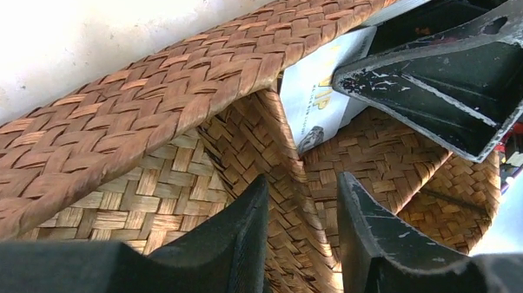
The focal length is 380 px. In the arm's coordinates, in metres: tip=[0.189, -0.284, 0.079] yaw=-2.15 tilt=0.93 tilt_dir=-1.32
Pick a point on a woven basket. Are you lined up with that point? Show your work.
Woven basket: at (126, 160)
Spot straight below the gripper: (220, 147)
Offset right in the picture ≈ -0.070 m
Offset up in the picture ≈ 0.026 m, after correcting for the viewing angle (in raw pixels, the point is below the landing spot)
Picture right, in the arm's axes = (cos(yaw), sin(yaw)) = (cos(-2.15), sin(-2.15)) = (-0.547, -0.837)
Picture up, in the arm's axes = (-sin(yaw), cos(yaw)) = (0.837, -0.547)
Move = offset right * picture right + offset up * picture up = -0.070 * (-0.547, -0.837) + 0.026 * (0.837, -0.547) = (0.060, 0.044) m
New position = tip + move = (0.189, -0.284) + (0.060, 0.044) = (0.249, -0.240) m
Distance to move = sqrt(0.060^2 + 0.044^2) = 0.074 m
Lined up (within 0.02 m)? 0.074 >= 0.02, so no
